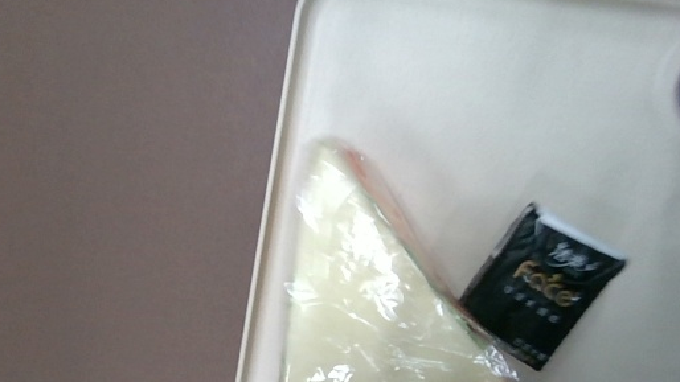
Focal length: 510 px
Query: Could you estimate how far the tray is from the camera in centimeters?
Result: 26.8 cm
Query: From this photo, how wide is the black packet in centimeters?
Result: 5.2 cm
